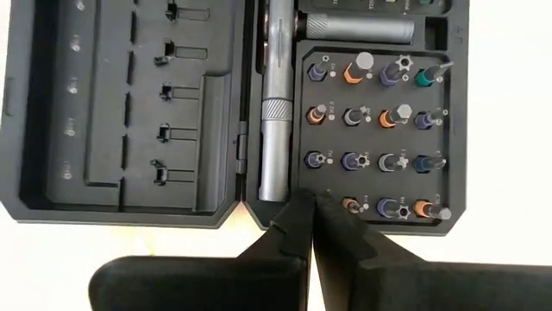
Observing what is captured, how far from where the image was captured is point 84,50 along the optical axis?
0.112 m

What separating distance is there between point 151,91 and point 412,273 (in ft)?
0.368

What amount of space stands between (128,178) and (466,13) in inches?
6.04

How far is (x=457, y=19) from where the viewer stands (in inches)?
4.48

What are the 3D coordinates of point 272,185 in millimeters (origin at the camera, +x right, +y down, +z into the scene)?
(-2, 10, 106)

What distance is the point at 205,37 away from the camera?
0.116 metres

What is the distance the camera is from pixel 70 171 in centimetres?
11.0

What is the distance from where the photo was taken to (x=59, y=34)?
0.112 meters

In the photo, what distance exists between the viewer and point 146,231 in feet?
0.398

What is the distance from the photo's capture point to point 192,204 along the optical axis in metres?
0.112

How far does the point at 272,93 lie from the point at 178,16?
2.09 inches

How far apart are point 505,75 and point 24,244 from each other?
0.753ft

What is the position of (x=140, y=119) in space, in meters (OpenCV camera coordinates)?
(-0.056, -0.016, 0.113)

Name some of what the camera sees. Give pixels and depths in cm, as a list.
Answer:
- metal driver handle [276,104]: 10.6 cm

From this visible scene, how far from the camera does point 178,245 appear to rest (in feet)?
0.399
